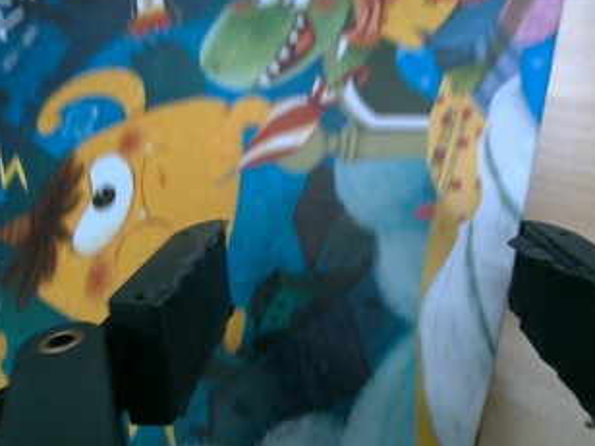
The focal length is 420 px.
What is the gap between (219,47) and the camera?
157mm

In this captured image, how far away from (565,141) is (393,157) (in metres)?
0.09

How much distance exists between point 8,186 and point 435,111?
14.5 centimetres

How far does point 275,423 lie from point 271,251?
3.8cm

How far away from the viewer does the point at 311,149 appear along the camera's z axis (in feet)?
0.40

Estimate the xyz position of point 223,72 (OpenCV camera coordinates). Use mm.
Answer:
(-26, -54, 151)

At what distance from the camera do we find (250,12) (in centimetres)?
15.9

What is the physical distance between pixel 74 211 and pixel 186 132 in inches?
1.65

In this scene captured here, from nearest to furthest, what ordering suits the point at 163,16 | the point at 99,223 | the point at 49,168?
1. the point at 99,223
2. the point at 49,168
3. the point at 163,16

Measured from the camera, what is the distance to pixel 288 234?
103 millimetres

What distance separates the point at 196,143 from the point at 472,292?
9.2cm

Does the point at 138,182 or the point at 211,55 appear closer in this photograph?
the point at 138,182

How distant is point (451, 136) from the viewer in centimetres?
11.7

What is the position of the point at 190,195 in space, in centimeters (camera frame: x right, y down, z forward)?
(-3.0, -0.8, 12.1)

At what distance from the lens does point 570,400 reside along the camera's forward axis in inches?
4.03

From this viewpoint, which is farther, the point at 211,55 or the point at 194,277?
the point at 211,55

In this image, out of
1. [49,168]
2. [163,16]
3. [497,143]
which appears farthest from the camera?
[163,16]

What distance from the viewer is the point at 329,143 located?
12.6 cm

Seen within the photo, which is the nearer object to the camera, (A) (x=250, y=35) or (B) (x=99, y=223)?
(B) (x=99, y=223)

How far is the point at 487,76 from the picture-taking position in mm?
116

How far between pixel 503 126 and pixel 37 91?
173 millimetres

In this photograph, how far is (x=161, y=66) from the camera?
0.528 ft

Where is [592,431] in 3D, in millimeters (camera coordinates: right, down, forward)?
(73, 52, 97)
